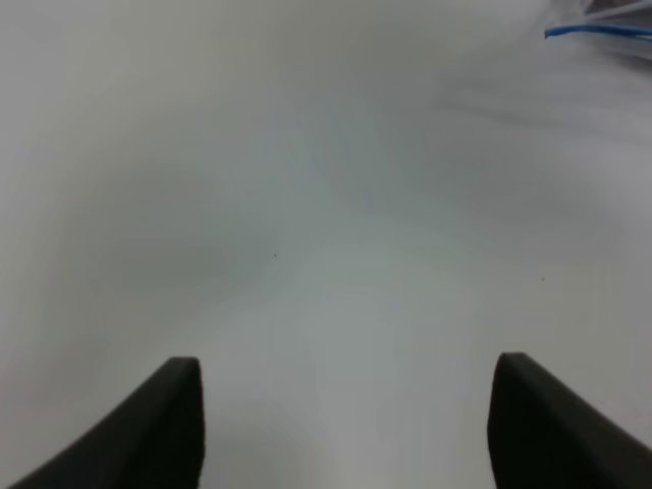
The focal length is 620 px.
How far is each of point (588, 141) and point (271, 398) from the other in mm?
310

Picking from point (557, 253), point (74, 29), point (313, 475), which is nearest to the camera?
point (313, 475)

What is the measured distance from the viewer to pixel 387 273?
1.316 feet

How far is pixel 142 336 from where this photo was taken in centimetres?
37.2

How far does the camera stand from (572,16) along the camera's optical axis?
56.9 cm

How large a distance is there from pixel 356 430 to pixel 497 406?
0.232 m

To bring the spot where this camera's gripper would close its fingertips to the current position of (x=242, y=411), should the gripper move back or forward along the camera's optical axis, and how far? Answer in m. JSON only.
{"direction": "forward", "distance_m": 0.222}

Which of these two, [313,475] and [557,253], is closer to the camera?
[313,475]

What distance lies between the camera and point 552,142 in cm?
47.4

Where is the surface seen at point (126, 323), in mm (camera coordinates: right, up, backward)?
(-124, -46, -377)

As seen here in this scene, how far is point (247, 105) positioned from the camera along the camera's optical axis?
0.493 metres

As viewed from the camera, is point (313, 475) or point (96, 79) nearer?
point (313, 475)

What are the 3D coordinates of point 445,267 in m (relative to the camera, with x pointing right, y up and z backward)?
(0.075, -0.012, -0.405)

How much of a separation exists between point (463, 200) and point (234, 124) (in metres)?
0.184

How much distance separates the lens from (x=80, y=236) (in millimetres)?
414

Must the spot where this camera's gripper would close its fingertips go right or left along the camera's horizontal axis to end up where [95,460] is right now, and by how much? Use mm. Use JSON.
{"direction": "left", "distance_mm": 35}

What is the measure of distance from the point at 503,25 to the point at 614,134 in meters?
0.153

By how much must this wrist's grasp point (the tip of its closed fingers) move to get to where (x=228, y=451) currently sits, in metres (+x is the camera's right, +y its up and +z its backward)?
(-0.058, -0.079, -0.209)

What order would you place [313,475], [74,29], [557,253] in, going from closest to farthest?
1. [313,475]
2. [557,253]
3. [74,29]

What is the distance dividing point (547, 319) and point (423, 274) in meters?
0.080

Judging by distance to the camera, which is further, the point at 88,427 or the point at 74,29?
the point at 74,29

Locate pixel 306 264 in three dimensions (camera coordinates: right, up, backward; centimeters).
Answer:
(-1.7, -1.0, -40.4)

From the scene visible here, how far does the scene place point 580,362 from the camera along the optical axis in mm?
368

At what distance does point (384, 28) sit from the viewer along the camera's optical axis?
0.557 m

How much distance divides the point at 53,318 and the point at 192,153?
15.4 cm

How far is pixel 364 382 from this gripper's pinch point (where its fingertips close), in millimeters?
238

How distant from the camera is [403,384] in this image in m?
0.356
